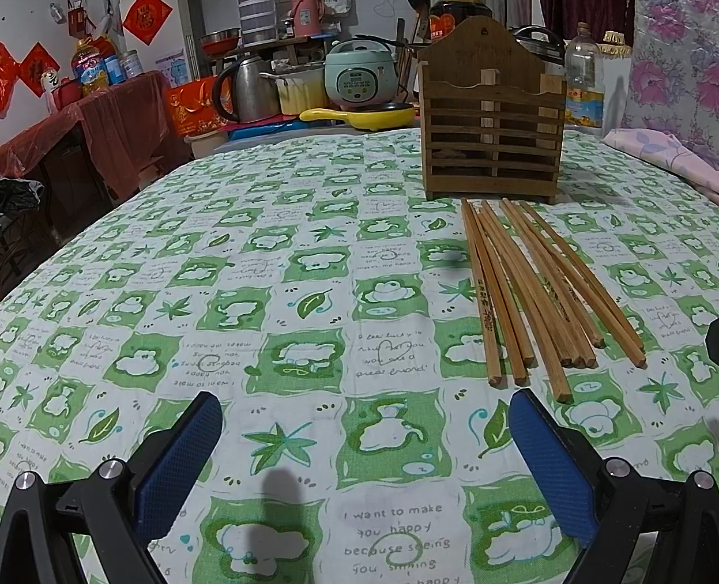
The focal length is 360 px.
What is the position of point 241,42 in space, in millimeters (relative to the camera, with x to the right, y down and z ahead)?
(-745, -1563, 1731)

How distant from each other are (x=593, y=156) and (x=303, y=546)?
660 mm

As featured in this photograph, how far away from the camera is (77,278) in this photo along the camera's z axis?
0.269 metres

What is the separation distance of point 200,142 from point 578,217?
2.047 metres

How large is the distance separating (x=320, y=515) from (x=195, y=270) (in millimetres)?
211

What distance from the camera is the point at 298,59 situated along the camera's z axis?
6.027 feet

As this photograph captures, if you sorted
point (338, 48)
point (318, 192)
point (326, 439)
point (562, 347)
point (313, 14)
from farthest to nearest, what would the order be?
point (313, 14) > point (338, 48) > point (318, 192) > point (562, 347) > point (326, 439)

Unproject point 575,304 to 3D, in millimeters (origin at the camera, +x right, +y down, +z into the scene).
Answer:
(131, 7, 186)

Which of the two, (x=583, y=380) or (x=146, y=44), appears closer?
(x=583, y=380)

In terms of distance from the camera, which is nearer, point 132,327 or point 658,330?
point 658,330

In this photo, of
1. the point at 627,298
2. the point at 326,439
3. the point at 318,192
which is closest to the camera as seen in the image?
the point at 326,439

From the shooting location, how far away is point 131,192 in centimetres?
155.2

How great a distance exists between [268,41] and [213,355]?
7.393ft

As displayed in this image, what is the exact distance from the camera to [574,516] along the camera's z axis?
59 millimetres

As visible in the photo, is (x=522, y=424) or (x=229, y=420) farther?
(x=229, y=420)

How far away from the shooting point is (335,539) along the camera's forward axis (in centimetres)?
9.8

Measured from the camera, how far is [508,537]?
9.2 centimetres

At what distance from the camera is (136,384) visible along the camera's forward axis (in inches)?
6.29

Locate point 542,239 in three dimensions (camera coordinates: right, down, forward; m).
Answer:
(0.147, -0.042, 0.256)

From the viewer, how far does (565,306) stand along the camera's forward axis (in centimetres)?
18.6

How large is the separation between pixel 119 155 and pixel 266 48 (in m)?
1.096

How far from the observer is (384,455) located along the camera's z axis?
12.7 centimetres

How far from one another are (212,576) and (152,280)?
22.9 cm
